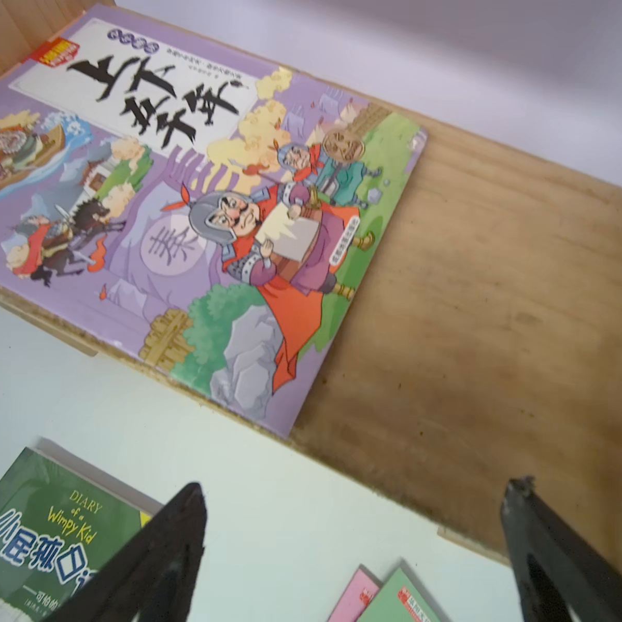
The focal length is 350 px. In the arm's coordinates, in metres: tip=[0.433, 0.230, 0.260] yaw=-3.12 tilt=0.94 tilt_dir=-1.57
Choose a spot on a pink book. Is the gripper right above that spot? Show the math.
Pink book: at (364, 588)
Spot straight below the gripper: (343, 500)
Error right in the image ≈ 0.018 m
Error up in the image ≈ -0.060 m
Image right, in the arm's axes = (cos(yaw), sin(yaw)) = (cos(-3.12), sin(-3.12)) = (-1.000, -0.022)
Image up, in the arm's axes = (-sin(yaw), cos(yaw)) = (0.022, -1.000)
Move = error right × image right + error up × image up = 0.018 × (-1.000, -0.022) + (-0.060) × (0.022, -1.000) = (-0.019, 0.060) m
Target = tip + move = (0.433, 0.230) + (-0.019, 0.060) = (0.414, 0.290) m
Distance to move = √((-0.019)² + 0.060²) = 0.063 m
Lined up (within 0.02 m)? 0.063 ≥ 0.02, so no
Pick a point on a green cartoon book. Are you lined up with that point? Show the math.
Green cartoon book: at (398, 603)
Spot straight below the gripper: (343, 500)
Error right in the image ≈ 0.045 m
Error up in the image ≈ -0.070 m
Image right, in the arm's axes = (cos(yaw), sin(yaw)) = (cos(-3.12), sin(-3.12)) = (-1.000, -0.022)
Image up, in the arm's axes = (-sin(yaw), cos(yaw)) = (0.022, -1.000)
Move = error right × image right + error up × image up = 0.045 × (-1.000, -0.022) + (-0.070) × (0.022, -1.000) = (-0.047, 0.069) m
Target = tip + move = (0.433, 0.230) + (-0.047, 0.069) = (0.386, 0.299) m
Distance to move = √((-0.047)² + 0.069²) = 0.083 m
Lined up (within 0.02 m)? 0.083 ≥ 0.02, so no
